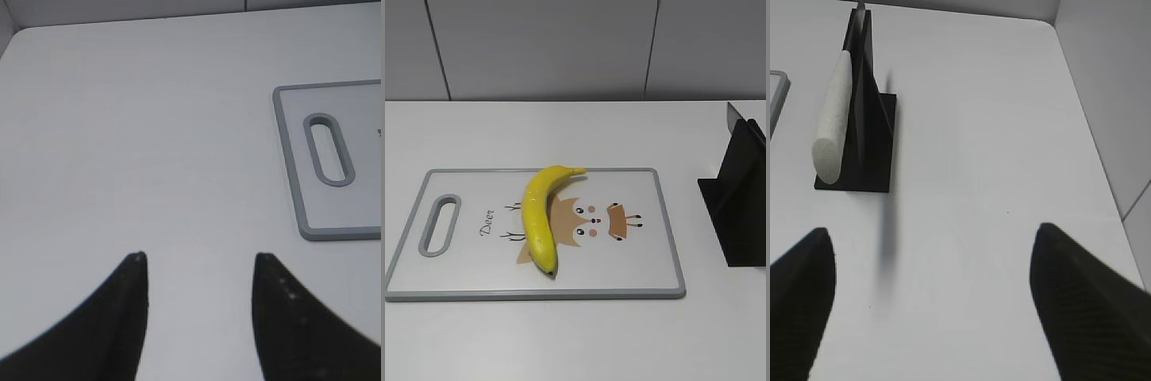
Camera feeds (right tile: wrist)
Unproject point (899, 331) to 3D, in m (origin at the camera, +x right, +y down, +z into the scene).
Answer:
(-0.052, 0.118, 0.332)

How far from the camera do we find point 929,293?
355 mm

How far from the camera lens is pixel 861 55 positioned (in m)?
0.35

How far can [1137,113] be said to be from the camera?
1.365ft

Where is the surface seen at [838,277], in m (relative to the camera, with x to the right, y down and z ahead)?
(-0.110, 0.078, 0.350)

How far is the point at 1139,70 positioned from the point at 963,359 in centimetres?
33.5

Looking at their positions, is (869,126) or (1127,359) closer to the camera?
(1127,359)

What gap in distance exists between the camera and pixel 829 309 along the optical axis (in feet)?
0.37

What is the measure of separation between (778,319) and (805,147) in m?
0.38

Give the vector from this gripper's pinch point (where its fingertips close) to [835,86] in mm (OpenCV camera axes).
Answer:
(-88, -100, 169)

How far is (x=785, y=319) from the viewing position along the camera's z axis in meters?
0.08

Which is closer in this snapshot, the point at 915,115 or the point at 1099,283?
the point at 1099,283

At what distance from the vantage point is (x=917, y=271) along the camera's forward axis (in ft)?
1.20

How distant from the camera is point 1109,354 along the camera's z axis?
0.08 meters

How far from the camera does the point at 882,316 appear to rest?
1.104 ft

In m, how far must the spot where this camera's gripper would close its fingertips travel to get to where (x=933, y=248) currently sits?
0.26

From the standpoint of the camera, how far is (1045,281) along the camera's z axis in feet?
0.37

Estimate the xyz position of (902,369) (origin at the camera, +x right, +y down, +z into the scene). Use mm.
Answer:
(-47, 142, 316)

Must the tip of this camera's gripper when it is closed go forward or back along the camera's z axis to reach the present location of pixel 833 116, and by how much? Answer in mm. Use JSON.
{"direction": "forward", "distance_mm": 144}

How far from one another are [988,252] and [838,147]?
0.631 ft

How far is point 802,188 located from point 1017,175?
0.24m

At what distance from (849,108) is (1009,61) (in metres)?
0.35

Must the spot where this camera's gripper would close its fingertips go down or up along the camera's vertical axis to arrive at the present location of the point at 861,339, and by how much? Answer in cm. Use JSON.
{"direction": "down", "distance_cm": 10.1}

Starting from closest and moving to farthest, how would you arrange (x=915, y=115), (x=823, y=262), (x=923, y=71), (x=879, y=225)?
1. (x=823, y=262)
2. (x=879, y=225)
3. (x=915, y=115)
4. (x=923, y=71)

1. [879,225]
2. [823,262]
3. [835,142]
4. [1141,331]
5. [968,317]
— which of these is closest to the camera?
[1141,331]

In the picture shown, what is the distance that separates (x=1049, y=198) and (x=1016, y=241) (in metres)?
0.07

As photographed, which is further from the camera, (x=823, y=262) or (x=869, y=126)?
(x=869, y=126)
